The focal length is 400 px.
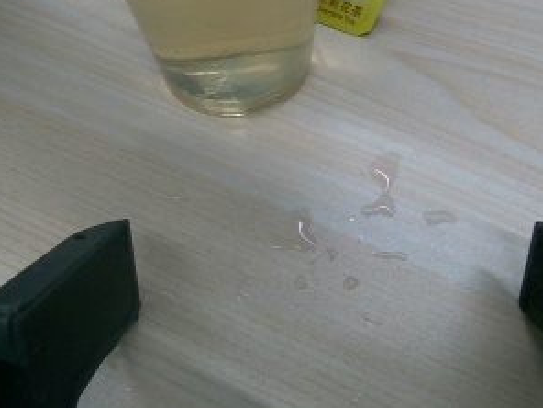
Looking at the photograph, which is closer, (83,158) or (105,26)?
(83,158)

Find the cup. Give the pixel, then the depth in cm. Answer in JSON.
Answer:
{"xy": [222, 46], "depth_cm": 10.6}

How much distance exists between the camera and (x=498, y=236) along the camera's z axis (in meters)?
0.104

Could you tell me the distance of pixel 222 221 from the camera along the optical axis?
0.110m

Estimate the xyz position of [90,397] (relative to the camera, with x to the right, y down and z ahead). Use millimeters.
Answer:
(-41, 44, 92)

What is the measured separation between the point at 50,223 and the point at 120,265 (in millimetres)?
49

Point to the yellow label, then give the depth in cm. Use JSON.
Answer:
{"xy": [349, 8], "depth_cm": 13.5}

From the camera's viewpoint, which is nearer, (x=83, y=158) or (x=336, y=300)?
(x=336, y=300)

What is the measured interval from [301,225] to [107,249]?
2.04 inches

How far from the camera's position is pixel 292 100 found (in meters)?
0.129

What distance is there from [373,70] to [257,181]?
0.057 metres

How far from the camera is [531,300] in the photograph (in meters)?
0.085

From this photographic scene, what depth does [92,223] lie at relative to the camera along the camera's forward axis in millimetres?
113

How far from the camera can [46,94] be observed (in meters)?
0.136

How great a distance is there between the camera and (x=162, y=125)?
5.00 inches

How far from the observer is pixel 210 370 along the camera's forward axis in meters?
0.093

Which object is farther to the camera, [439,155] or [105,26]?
[105,26]

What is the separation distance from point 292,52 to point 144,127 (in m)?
0.051

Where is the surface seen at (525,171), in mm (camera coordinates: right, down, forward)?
(74, -9, 112)
